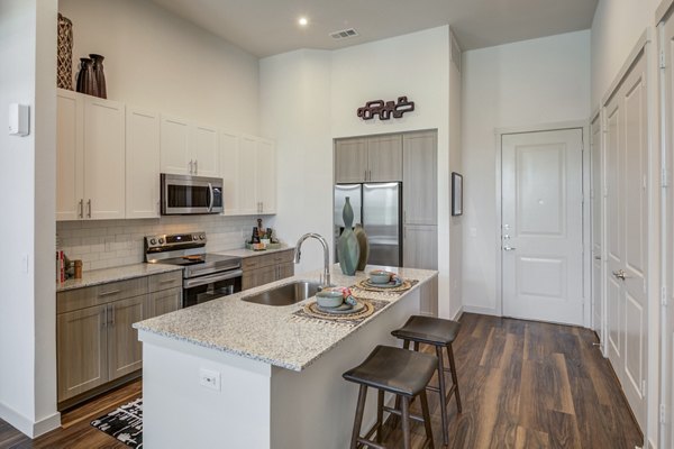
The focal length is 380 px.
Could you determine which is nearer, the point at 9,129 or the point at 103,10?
the point at 9,129

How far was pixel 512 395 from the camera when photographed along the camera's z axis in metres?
2.95

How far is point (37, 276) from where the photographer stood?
240 centimetres

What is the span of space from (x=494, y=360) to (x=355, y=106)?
132 inches

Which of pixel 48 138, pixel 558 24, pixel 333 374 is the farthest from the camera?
pixel 558 24

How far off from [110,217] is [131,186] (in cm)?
33

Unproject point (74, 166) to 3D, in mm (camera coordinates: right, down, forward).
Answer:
(-2015, -445, 2943)

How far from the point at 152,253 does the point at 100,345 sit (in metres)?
1.18

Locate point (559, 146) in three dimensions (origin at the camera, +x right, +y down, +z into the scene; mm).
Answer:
(2740, -959, 4707)

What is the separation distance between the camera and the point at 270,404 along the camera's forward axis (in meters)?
1.49

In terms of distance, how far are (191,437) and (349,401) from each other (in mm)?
856

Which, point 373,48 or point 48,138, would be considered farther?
point 373,48

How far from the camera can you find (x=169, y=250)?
13.2 ft

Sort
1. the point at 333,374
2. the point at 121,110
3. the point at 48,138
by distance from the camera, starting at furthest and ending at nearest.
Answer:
1. the point at 121,110
2. the point at 48,138
3. the point at 333,374

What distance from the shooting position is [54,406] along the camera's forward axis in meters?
2.50

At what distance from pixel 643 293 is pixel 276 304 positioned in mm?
2268

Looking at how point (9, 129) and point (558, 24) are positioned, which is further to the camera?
point (558, 24)

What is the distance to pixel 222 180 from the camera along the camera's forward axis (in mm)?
4402

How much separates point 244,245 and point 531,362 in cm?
354

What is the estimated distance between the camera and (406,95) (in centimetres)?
461

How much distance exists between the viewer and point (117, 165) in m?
3.27

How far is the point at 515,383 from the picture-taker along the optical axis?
3.16 meters

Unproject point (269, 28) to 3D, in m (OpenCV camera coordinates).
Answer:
(-0.80, -2.30, 4.49)
